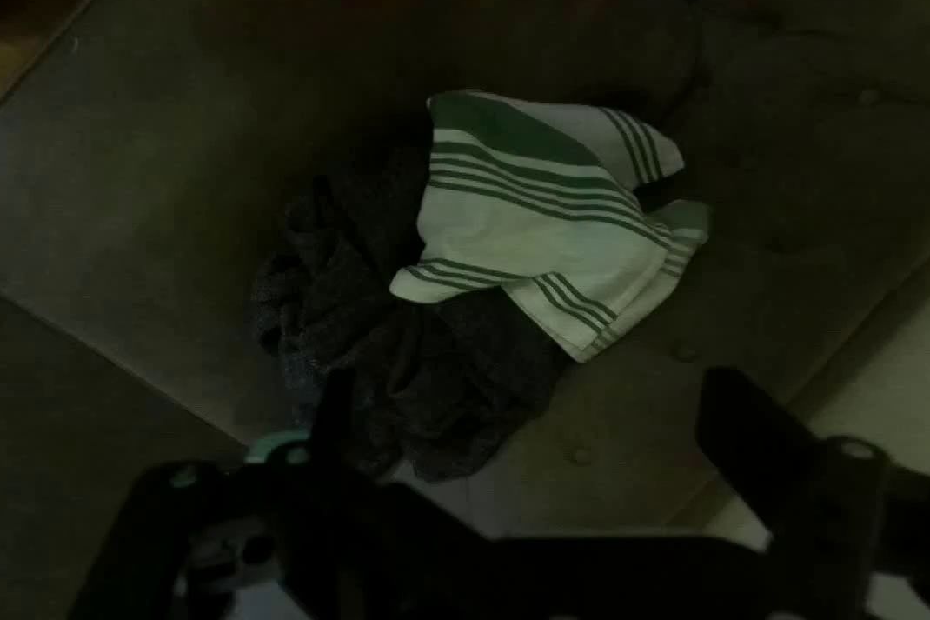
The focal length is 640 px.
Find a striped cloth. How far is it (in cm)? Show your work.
Position in the image: (541, 212)
Edges: (423, 200), (692, 255)
Apparent size = √((692 − 423)² + (255 − 200)²) = 275 px
Real size ≈ 30.1 cm
Depth = focal length × real size ÷ apparent size = 640 × 30.1 ÷ 275 = 70.1 cm
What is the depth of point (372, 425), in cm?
75.9
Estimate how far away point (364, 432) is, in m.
0.77
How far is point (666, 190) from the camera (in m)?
0.78
